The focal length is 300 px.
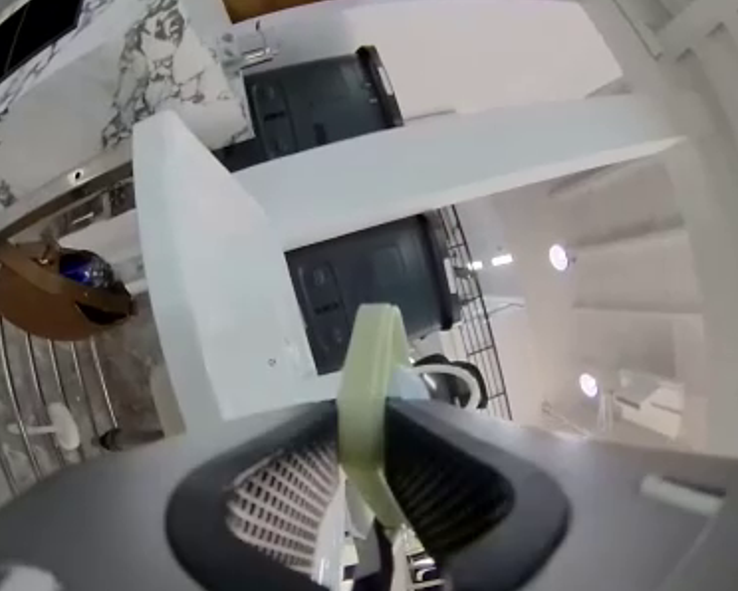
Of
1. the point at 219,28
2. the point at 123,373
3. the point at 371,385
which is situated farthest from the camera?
the point at 123,373

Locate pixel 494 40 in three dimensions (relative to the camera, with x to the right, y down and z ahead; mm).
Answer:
(726, -1384, 1251)

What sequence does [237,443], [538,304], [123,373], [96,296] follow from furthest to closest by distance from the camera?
1. [538,304]
2. [123,373]
3. [96,296]
4. [237,443]

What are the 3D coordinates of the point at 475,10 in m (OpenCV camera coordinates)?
(0.548, -1.368, 1.048)

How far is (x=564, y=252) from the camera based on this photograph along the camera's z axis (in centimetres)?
541.3

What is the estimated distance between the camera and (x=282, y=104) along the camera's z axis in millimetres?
999

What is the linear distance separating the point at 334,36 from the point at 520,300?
5.916 meters

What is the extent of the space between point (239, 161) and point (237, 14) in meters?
0.730

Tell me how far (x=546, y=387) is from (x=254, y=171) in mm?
6940

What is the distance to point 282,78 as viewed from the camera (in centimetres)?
100.0

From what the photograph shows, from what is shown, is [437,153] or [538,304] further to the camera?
[538,304]

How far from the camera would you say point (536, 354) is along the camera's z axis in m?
5.737

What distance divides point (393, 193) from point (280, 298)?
0.389 m

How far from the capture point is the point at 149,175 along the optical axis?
0.799 ft

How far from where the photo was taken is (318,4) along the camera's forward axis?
0.926m

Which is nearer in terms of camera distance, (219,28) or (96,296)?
(96,296)

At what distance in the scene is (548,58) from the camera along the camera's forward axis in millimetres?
1430

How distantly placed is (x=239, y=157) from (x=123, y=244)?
53.0cm

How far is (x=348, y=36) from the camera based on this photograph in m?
1.052

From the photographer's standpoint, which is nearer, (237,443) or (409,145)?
(237,443)

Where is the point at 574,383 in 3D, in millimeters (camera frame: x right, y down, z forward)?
(4430, 1987, 5808)

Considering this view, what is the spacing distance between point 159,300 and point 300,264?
780 millimetres

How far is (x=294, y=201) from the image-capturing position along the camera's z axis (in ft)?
2.382
